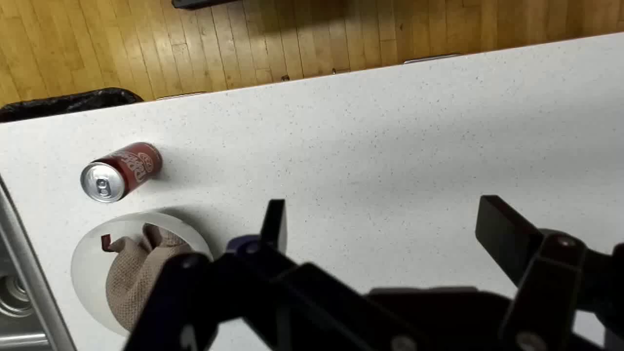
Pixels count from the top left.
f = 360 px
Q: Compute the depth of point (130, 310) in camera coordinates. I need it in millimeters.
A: 500 mm
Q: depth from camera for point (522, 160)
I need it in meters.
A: 0.515 m
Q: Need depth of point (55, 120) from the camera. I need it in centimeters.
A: 52.2 cm
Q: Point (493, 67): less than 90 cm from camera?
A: yes
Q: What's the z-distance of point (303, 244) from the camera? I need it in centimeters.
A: 56.8 cm
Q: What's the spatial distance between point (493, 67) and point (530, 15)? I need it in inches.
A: 40.5 in
